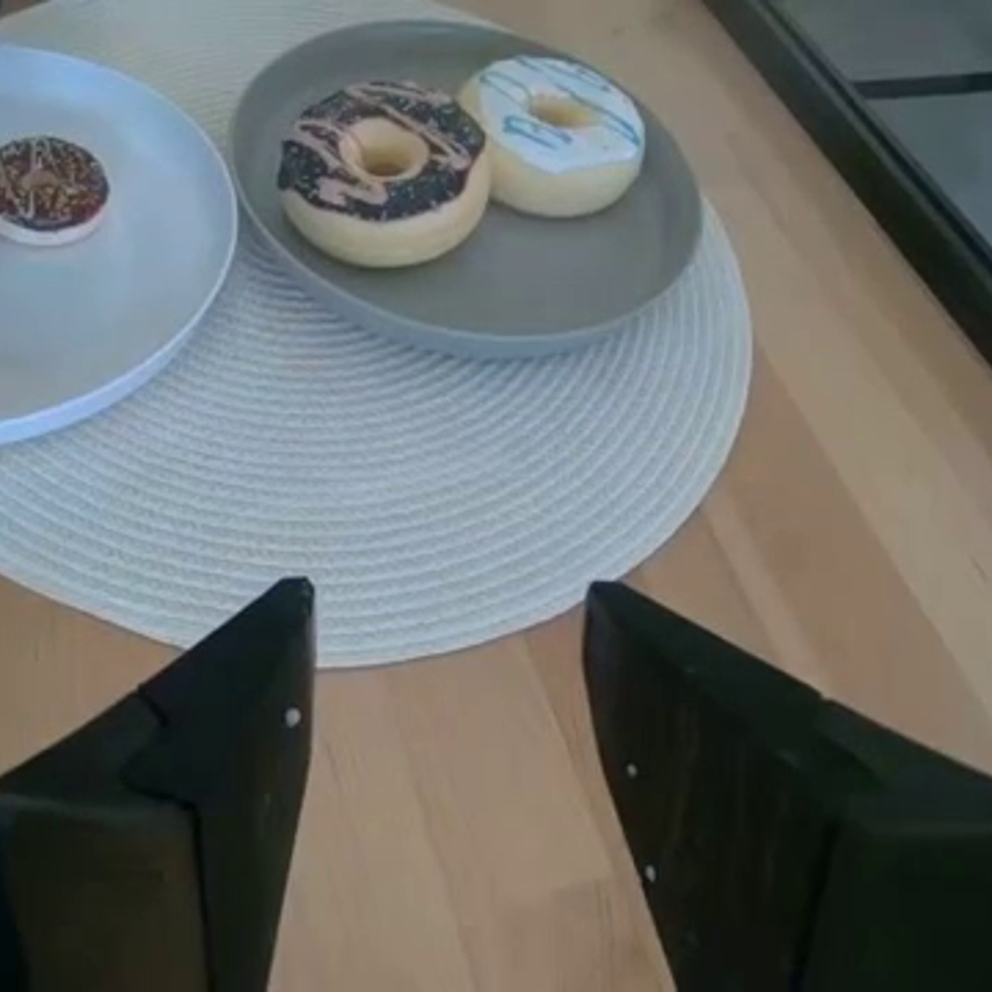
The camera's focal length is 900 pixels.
- How far the fingers are from the chocolate donut @ (42, 174)?
- About 28.7cm.
- Can you confirm the small grey plate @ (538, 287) lies to the right of the end effector?
- Yes.
- How far must I push the gripper forward so the fingertips line up with the small grey plate?
- About 26.1cm.
- Vertical misalignment, gripper frame, to the small grey plate: how much and which way?
- 0.7cm up.
